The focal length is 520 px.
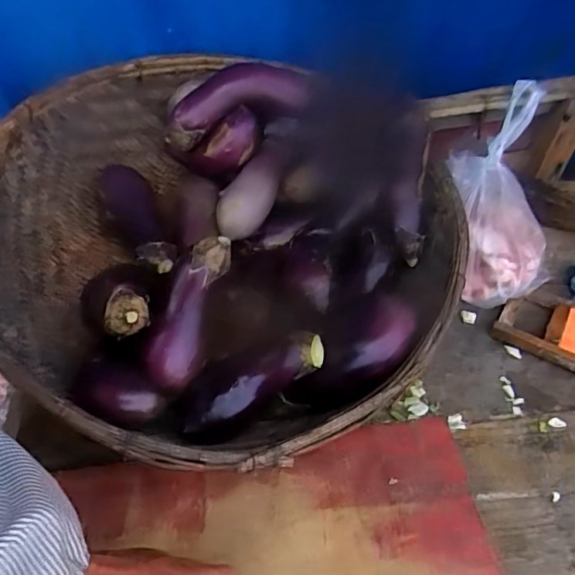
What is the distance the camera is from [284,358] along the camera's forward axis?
44.5 centimetres

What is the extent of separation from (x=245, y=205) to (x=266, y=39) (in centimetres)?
52.1

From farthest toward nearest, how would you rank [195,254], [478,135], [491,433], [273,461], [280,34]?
1. [280,34]
2. [478,135]
3. [491,433]
4. [195,254]
5. [273,461]

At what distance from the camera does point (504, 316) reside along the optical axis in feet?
2.05

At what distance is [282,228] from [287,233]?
0.01 metres

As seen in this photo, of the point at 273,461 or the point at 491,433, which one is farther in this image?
the point at 491,433

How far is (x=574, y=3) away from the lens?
878 millimetres

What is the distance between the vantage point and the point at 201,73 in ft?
2.28

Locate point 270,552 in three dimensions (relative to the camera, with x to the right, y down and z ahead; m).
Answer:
(-0.014, 0.218, 0.426)

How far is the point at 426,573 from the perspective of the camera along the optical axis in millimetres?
414

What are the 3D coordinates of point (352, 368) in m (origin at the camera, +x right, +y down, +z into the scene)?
(0.059, 0.073, 0.471)

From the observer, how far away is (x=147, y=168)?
71.7 cm

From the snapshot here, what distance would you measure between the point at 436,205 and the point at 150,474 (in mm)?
432

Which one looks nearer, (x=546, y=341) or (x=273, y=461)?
(x=273, y=461)

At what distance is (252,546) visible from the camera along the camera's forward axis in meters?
0.43

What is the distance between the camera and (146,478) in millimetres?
468

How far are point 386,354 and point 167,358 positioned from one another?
198 millimetres

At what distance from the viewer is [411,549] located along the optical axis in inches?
16.77

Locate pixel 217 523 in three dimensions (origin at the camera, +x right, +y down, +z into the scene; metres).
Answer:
(-0.060, 0.201, 0.442)

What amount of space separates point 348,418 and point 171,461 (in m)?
0.14

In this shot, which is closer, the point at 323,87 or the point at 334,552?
the point at 334,552

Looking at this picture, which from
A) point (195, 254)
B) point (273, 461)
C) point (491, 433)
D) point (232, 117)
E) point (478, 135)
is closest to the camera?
point (273, 461)

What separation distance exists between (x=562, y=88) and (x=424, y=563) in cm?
69.0
